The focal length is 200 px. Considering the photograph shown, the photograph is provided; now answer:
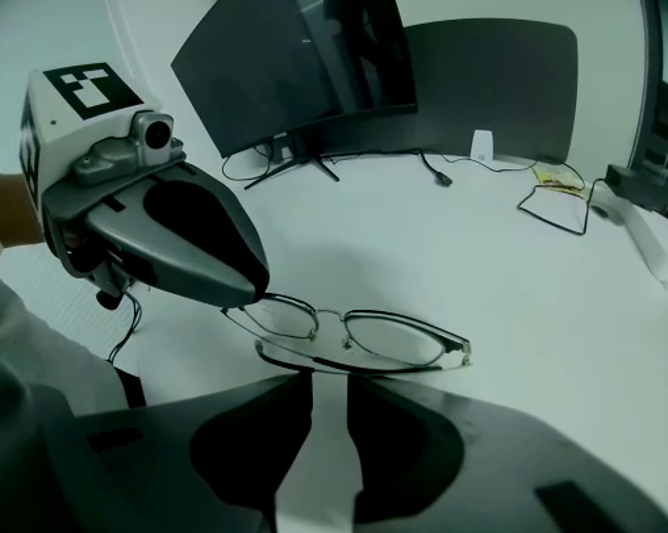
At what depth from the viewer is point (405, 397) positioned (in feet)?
0.21

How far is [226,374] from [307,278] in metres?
0.12

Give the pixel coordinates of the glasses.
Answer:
(357,335)

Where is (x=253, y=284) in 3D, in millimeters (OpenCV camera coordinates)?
(-45, 10, 106)

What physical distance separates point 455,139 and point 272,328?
444 mm

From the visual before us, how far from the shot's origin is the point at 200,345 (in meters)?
0.17

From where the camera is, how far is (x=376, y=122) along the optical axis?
15.02 inches

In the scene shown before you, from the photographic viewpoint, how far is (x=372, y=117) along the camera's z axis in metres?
0.30

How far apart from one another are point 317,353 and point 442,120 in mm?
438

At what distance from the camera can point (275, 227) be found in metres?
0.30

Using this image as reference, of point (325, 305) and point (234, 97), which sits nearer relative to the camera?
point (325, 305)

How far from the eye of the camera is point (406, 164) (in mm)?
359

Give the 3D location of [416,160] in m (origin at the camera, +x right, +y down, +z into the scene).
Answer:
(0.167, -0.216, 0.365)

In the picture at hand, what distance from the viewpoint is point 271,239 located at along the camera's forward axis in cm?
28.0

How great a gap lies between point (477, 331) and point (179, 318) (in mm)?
309

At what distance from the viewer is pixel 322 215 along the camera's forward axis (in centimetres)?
28.8

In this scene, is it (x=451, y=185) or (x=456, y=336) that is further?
(x=451, y=185)
